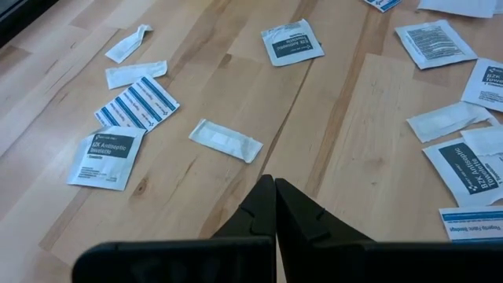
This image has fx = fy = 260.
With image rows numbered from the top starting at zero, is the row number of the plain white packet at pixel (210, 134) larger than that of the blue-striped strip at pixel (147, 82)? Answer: yes
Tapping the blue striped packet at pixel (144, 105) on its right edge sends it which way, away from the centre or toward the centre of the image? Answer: away from the centre
